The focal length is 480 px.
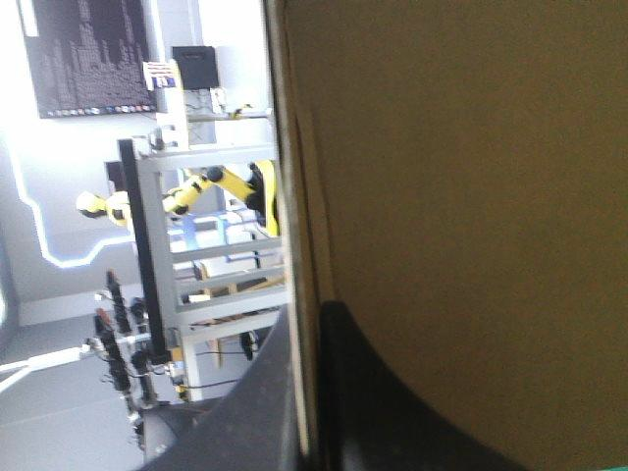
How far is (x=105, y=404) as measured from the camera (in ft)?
11.30

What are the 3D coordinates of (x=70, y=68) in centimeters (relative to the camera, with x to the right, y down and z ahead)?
(-201.8, -120.8, 412.6)

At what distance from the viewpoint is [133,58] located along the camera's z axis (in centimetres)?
426.6

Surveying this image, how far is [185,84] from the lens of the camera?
394.7 cm

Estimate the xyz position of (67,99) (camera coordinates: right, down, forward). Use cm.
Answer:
(-206.1, -95.2, 416.2)

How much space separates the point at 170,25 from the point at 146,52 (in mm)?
323

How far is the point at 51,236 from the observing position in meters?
4.35

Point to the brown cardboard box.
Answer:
(461,196)

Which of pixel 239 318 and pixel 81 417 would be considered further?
pixel 81 417

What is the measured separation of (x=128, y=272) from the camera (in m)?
4.61

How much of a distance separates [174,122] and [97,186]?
1119 millimetres

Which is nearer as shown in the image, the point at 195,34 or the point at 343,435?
the point at 343,435

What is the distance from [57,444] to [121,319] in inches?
68.19

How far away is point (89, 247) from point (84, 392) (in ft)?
4.54

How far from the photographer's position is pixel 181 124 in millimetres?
3680

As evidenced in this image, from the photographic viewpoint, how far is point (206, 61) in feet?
13.01

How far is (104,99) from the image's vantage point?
13.944 ft
